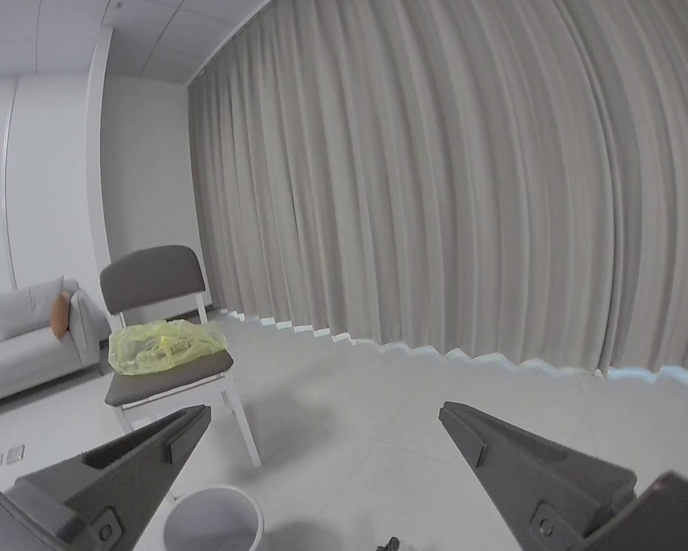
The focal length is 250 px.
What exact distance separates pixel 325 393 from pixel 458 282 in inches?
34.82

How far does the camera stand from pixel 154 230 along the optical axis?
221.9 centimetres

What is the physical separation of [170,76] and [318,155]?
8.035 ft

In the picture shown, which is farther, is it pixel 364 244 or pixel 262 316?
pixel 262 316

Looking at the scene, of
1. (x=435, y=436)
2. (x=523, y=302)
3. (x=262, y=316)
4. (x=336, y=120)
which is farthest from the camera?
(x=262, y=316)

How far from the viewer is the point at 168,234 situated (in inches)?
92.40

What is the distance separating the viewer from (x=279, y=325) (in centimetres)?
218.3

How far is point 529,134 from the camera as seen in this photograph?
0.895m

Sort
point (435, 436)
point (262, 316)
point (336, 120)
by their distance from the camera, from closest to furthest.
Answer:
point (435, 436), point (336, 120), point (262, 316)

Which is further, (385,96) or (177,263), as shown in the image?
(385,96)

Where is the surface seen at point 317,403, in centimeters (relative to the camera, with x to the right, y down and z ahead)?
(-11.7, 59.2, 107.0)

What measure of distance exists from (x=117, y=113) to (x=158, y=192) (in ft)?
3.377

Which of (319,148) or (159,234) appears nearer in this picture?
(319,148)

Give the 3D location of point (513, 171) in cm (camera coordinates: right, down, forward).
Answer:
(77.7, -47.3, 97.6)

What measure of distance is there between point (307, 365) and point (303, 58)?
2.090 metres

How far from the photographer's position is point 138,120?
1945mm

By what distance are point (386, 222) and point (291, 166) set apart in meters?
0.822

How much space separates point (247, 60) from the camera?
1730 millimetres

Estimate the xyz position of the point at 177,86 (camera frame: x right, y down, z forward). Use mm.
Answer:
(-2003, -2375, 2245)

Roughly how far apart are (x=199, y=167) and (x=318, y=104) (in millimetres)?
1745

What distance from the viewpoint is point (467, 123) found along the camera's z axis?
1.023 metres

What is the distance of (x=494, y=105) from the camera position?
0.959 metres

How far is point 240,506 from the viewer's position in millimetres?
416
